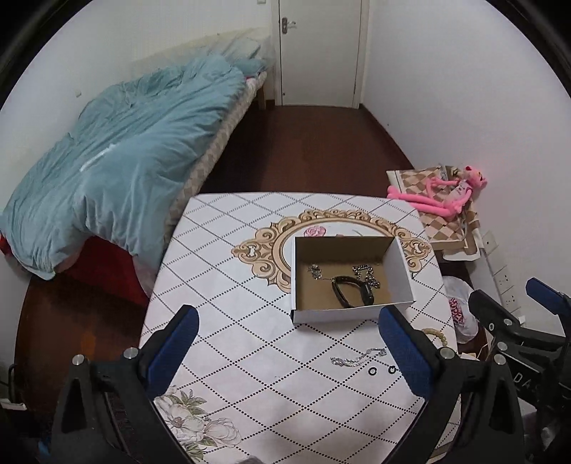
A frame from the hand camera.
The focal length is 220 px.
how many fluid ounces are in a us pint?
16 fluid ounces
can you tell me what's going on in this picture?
black gripper parts reach in over a patterned table with an open box and some small jewellery-like items, with a bed and a door behind it.
How far from the camera would you say the point at <237, 357> is?
approximately 29.8 cm
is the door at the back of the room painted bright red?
no, it's white
How far away from the viewer does the patterned table at <228, 286> sit?
approximately 37.3 cm
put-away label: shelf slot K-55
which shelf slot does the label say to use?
the label says slot K-55.
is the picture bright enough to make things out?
yes, it's well lit
how far away is the point at <352, 291> from the camera in this shot
approximately 35.9 cm
